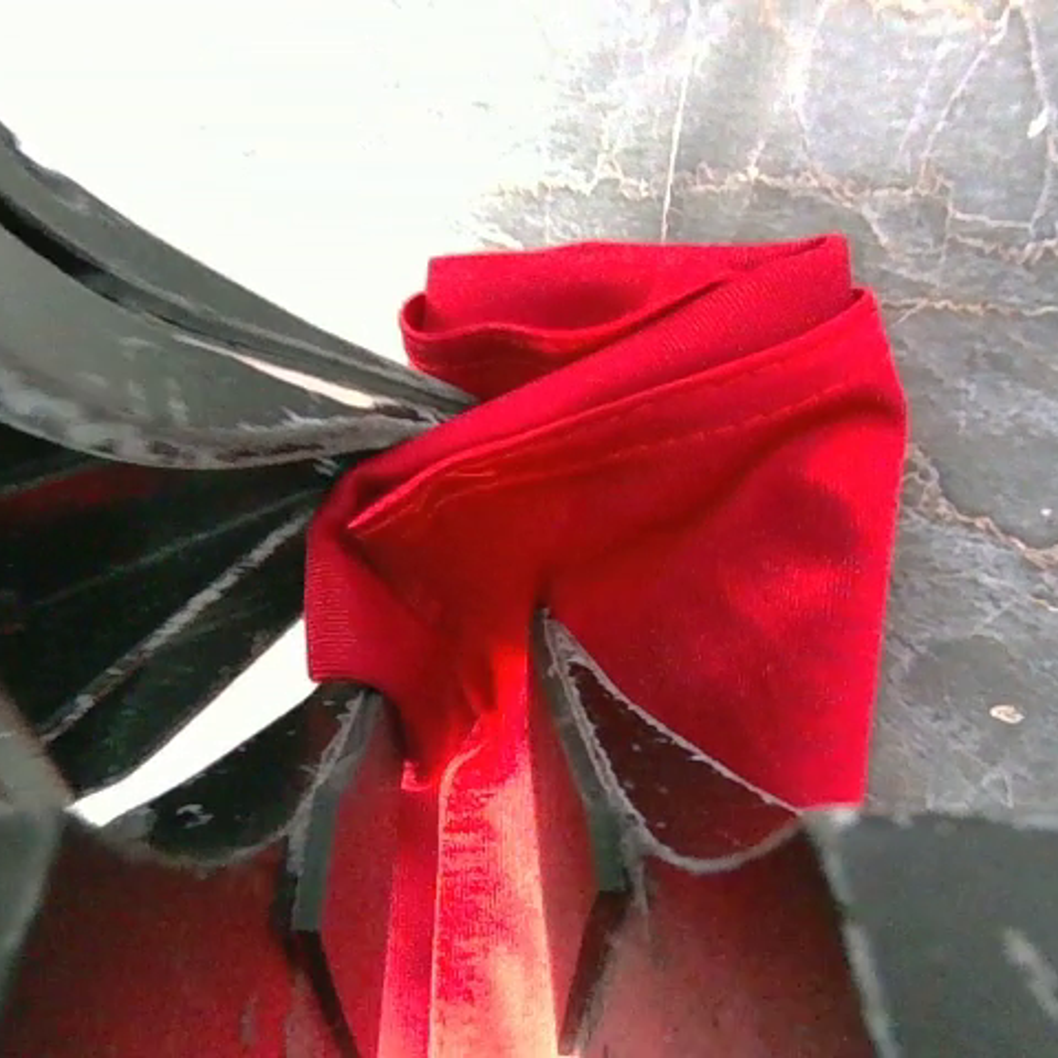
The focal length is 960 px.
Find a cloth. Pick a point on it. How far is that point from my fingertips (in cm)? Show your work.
Where the fingertips would meet: pixel (465, 640), depth ~ 15.0 cm
Cloth: pixel (653, 494), depth ~ 13.3 cm
Ahead = object depth - fingertip depth = 13.3 - 15.0 = -1.7 cm
Right of the fingertips ~ 2.6 cm
Down from the fingertips ~ -2.2 cm
Straight-line distance = sqrt(ahead**2 + right**2 + down**2) = sqrt((-1.7)**2 + 2.6**2 + (-2.2)**2) = 3.8 cm
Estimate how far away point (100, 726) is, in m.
0.120
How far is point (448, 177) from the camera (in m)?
0.173
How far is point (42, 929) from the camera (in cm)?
3.6
